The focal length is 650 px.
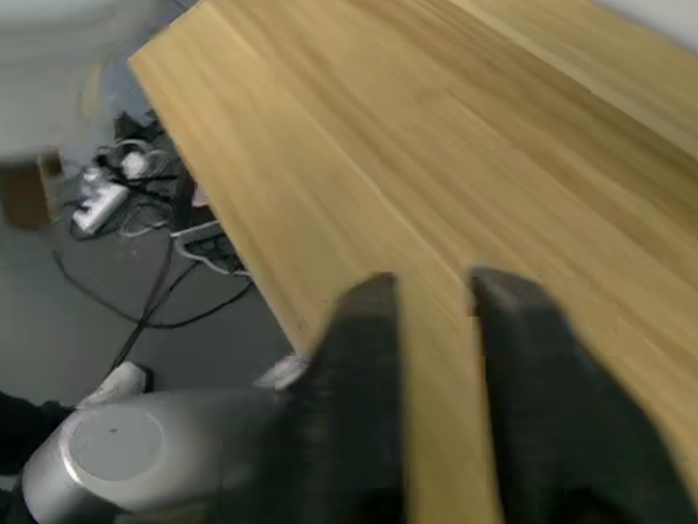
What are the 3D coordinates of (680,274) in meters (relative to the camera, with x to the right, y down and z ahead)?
(0.163, 0.006, 0.309)

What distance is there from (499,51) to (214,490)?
13.41 inches

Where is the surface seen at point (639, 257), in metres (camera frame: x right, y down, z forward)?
(0.149, -0.002, 0.322)

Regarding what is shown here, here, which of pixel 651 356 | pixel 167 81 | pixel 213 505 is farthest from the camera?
pixel 167 81

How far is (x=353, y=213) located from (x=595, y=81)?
0.172 m

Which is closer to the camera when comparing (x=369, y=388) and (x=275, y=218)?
(x=369, y=388)

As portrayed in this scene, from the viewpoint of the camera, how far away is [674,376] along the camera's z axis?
0.951ft

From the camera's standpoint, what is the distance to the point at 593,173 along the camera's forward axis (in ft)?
1.170

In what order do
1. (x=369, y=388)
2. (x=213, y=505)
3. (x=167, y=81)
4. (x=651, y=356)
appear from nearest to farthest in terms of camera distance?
(x=369, y=388) < (x=651, y=356) < (x=213, y=505) < (x=167, y=81)

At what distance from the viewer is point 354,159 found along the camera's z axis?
1.449 ft

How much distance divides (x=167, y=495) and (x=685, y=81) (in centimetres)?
38.4

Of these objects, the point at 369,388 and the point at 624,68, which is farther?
the point at 624,68

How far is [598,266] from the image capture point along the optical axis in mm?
330

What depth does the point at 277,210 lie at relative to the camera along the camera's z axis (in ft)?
1.461

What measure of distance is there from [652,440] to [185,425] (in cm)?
38.5

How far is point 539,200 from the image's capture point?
36.4cm

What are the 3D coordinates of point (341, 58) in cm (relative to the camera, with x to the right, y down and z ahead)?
(-0.5, -15.9, 49.9)

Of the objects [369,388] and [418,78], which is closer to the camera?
[369,388]

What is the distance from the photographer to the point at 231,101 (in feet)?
1.728

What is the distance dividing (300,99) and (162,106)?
14.1cm

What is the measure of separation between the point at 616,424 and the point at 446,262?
0.306m

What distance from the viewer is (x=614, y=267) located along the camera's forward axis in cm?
32.6

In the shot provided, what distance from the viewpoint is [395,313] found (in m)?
0.085
